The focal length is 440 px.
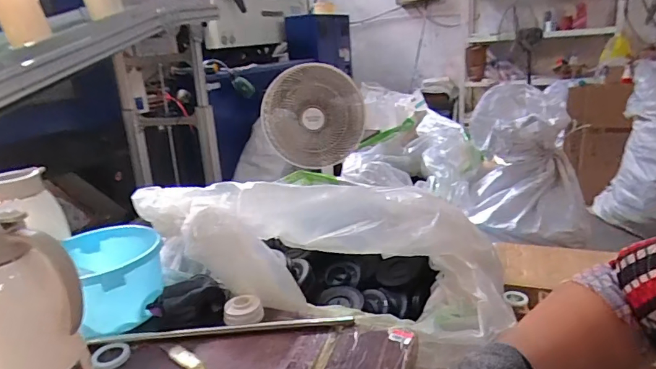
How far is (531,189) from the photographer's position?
1.602 m

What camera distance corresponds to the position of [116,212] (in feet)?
8.512

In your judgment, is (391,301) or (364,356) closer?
(364,356)

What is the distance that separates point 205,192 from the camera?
3.190ft

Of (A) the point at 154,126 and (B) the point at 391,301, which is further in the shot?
(A) the point at 154,126

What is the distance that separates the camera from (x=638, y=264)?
0.359 meters

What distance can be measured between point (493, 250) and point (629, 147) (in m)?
1.682

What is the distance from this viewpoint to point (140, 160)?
8.399 ft

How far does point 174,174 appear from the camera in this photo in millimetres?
2831

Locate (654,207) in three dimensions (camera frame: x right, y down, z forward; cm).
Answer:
(166.7, 11.8, 225.9)

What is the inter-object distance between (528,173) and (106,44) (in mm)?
1911

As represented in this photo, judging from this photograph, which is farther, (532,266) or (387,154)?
(387,154)

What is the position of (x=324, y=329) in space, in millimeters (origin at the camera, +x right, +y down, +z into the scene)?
(-6, 238, 728)

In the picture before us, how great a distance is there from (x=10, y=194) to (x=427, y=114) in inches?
82.15

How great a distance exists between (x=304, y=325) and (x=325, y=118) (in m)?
0.918

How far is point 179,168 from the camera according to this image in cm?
279.7

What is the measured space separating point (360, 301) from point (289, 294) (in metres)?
0.306

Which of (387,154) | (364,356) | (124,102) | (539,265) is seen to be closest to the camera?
(364,356)

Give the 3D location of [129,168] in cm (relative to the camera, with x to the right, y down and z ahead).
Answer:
(-121.0, -10.0, 269.9)

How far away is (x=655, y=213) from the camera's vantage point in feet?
7.407

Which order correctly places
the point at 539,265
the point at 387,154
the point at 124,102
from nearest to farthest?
the point at 539,265 → the point at 387,154 → the point at 124,102

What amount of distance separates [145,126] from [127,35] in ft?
1.944

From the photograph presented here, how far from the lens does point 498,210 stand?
1.618m
